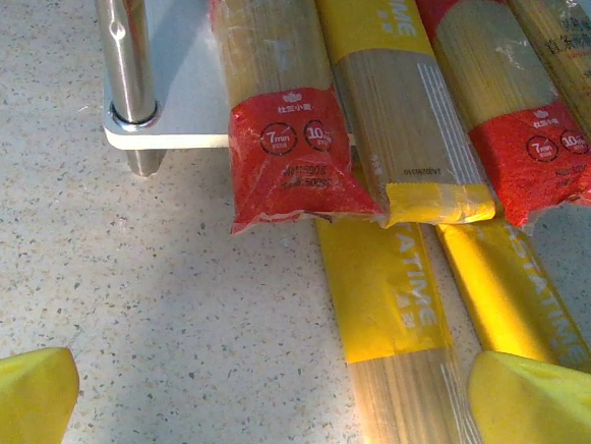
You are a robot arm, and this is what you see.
### How much more forward travel do the fingers need to be level with the straight yellow pack at [388, 319]?
14.4 cm

### Please report the distance between the fingertips and the shelf leg at [128, 54].
17.3 cm

### How far is the straight yellow pack at [388, 319] displaced sideways from the gripper fingers?
Right: 7.9 cm

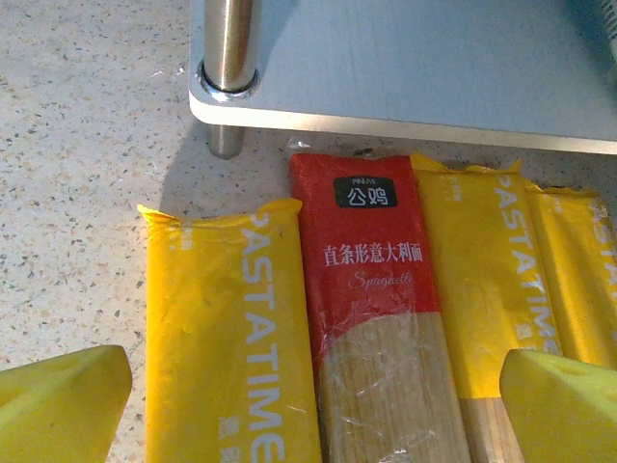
### How much more forward travel do the fingers need to be level with the red pack at [371, 280]?
10.8 cm

### How far is the red pack at [371, 280] displaced sideways from the gripper fingers?
Right: 3.2 cm

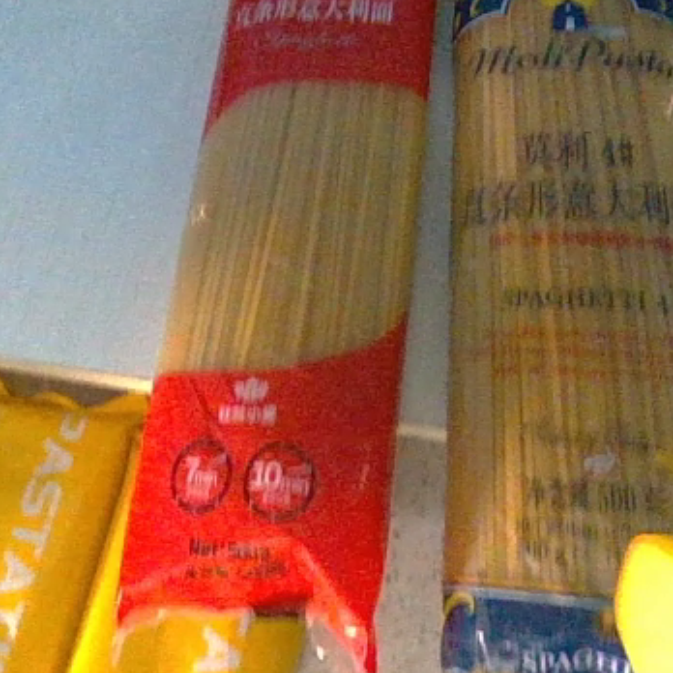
### How much more forward travel do the fingers need to be level with the shelved red pack at [296, 269]?
15.6 cm

### How far is the shelved red pack at [296, 269] displaced sideways from the gripper fingers?
Right: 1.9 cm

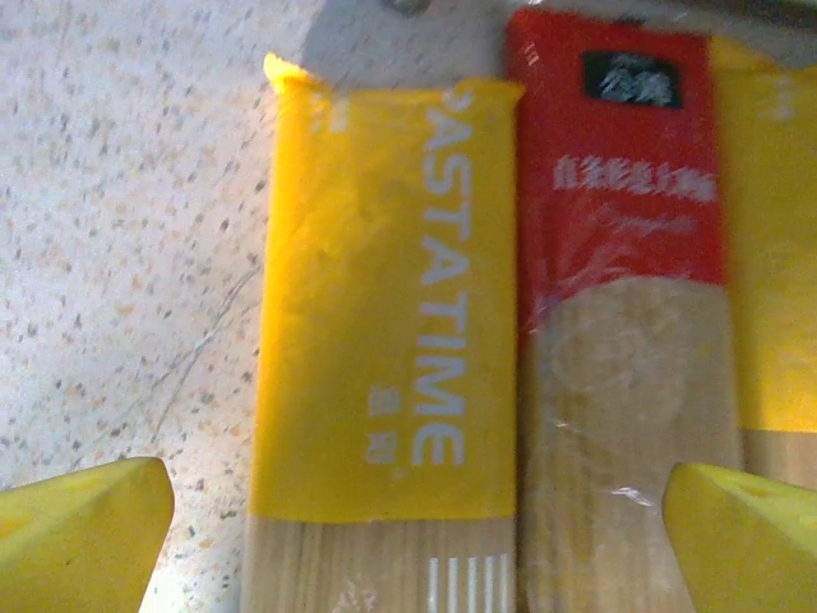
### How much more forward travel do the fingers need to be level with the yellow PASTATIME pack at [384, 332]?
6.2 cm

### How far is the red pack at [626, 256] displaced sideways from the gripper fingers?
Right: 7.0 cm

